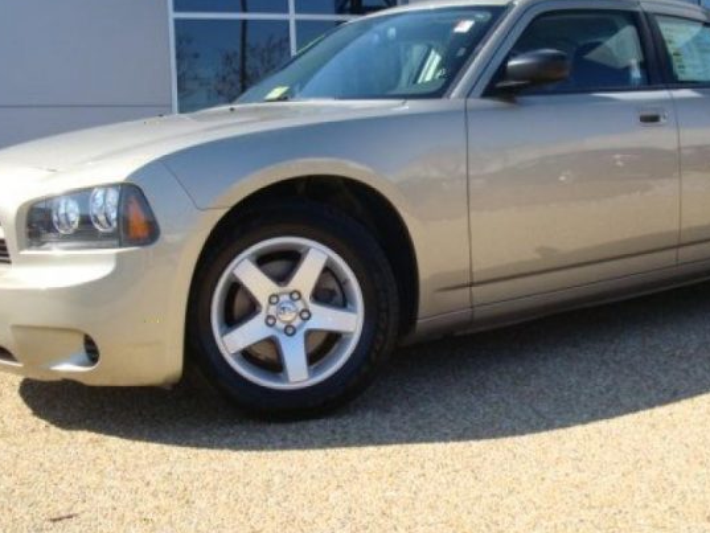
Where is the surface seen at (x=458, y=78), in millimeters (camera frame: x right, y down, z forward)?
(412, -751, 3990)

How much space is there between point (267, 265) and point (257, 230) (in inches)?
6.4

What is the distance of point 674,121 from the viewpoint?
450cm

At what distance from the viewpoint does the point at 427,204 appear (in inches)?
147

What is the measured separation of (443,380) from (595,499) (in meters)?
1.37

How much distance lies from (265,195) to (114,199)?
21.6 inches

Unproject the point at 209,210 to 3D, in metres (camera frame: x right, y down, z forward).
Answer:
(-0.48, -0.18, 3.35)

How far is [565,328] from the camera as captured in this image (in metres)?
4.90

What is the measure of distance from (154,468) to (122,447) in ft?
0.87

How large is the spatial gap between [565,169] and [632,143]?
444 millimetres

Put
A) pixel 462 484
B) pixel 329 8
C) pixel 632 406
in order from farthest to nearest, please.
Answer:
pixel 329 8 → pixel 632 406 → pixel 462 484

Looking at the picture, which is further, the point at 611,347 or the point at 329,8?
the point at 329,8

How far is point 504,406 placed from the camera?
3.69 meters

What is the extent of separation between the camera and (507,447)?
10.6ft

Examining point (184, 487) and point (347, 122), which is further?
point (347, 122)

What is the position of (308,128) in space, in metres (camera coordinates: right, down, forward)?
(-0.16, -0.49, 3.60)

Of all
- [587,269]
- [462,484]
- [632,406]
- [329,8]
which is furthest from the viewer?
[329,8]

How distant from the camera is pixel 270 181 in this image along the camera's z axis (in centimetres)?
348

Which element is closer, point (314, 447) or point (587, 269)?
point (314, 447)

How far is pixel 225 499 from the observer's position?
9.60 feet

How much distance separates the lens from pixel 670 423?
3386 mm

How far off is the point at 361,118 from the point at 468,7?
3.46 feet

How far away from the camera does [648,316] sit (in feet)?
16.8
